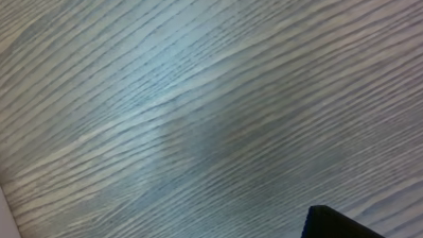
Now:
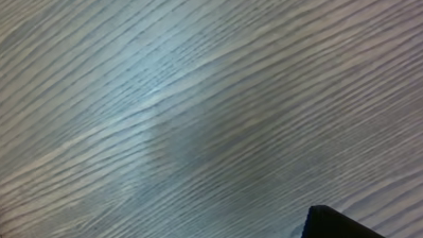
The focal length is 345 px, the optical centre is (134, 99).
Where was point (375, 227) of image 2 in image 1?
[398, 228]
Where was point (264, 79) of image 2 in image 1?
[284, 74]
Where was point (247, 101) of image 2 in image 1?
[266, 97]
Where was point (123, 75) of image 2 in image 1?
[140, 70]
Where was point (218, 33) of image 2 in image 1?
[238, 27]
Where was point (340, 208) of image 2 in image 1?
[361, 207]
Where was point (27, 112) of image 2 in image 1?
[44, 105]
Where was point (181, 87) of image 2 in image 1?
[199, 82]
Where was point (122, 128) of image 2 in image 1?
[139, 122]
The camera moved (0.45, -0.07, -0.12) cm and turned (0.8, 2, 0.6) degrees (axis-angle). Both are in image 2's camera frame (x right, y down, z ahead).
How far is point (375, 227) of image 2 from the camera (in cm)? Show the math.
Match in image 1: (398, 228)
Lens distortion: small
With the camera's turn undone = (398, 228) rotated by (-0.8, -2, -0.6) degrees = (382, 227)
Disparity in x = 382 - 375 = 7 px, too small to triangulate
Estimated depth ~ 28.8 cm
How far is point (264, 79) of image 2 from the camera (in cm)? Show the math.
Match in image 1: (284, 74)
Lens distortion: small
With the camera's turn undone = (284, 74) rotated by (-0.8, -2, -0.6) degrees = (270, 78)
Disparity in x = 270 - 264 = 6 px, too small to triangulate
Estimated depth ~ 30.1 cm
